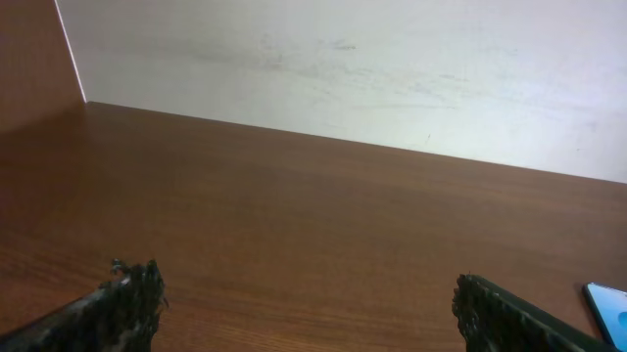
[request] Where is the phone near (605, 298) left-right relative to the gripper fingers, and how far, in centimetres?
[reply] I'd say 30.3 cm to the right.
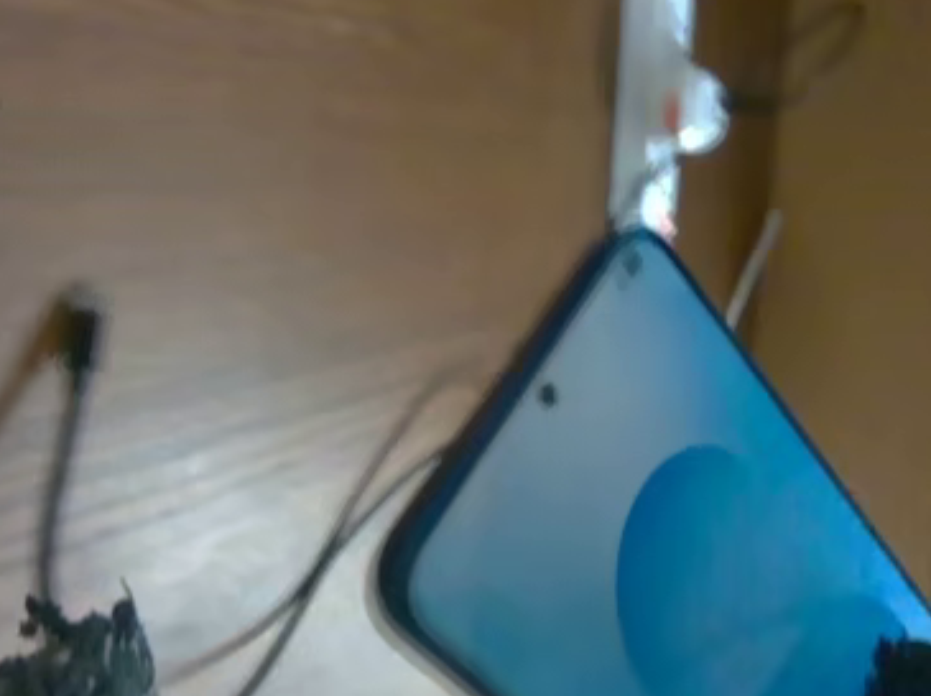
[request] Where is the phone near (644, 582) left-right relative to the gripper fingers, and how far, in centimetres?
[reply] I'd say 2.0 cm to the right.
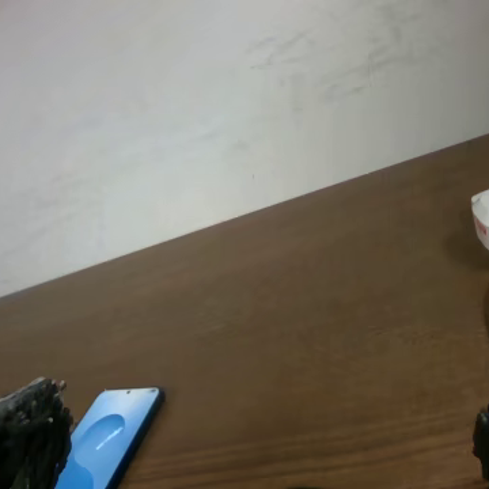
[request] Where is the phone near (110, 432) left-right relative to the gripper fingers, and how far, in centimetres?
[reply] I'd say 13.5 cm to the left.
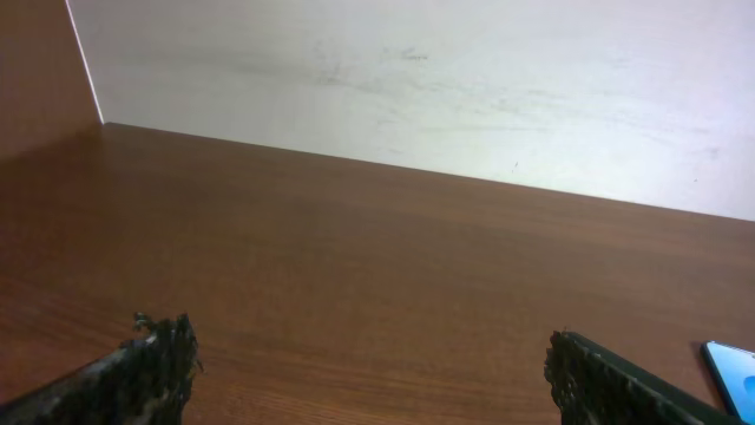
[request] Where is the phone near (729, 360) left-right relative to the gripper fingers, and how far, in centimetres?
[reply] I'd say 30.3 cm to the right.
